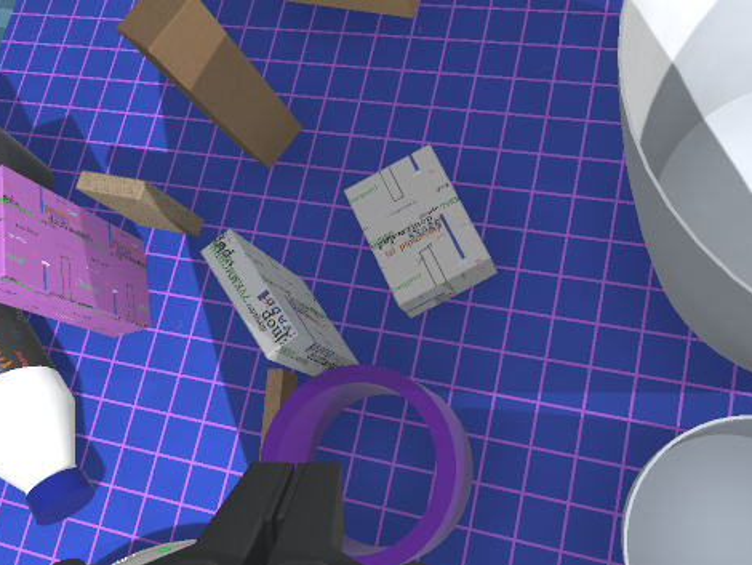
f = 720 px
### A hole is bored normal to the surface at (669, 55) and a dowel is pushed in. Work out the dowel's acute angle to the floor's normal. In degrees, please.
82 deg

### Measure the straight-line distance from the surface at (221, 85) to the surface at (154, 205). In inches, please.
3 in

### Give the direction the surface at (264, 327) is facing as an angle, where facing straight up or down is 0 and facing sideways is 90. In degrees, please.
0 deg

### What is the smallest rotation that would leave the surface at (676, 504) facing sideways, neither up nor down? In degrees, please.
90 deg

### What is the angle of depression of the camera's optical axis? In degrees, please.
67 deg

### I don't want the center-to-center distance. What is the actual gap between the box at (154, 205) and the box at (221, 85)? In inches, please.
2 in

